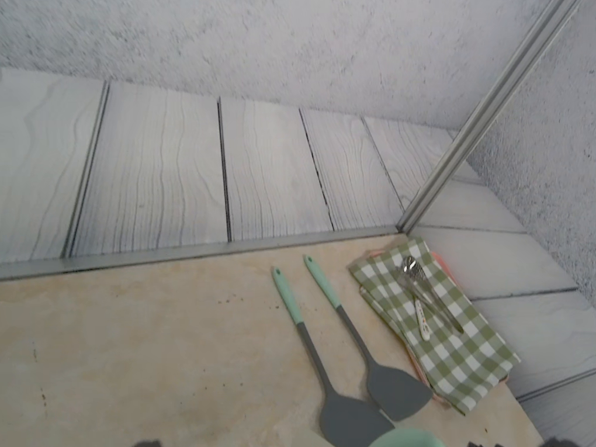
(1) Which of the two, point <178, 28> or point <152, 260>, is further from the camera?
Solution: point <152, 260>
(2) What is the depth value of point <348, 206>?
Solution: about 30.9 inches
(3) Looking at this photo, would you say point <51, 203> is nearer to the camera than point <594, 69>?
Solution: yes
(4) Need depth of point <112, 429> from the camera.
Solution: about 17.9 inches
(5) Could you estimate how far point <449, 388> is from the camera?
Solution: about 25.0 inches
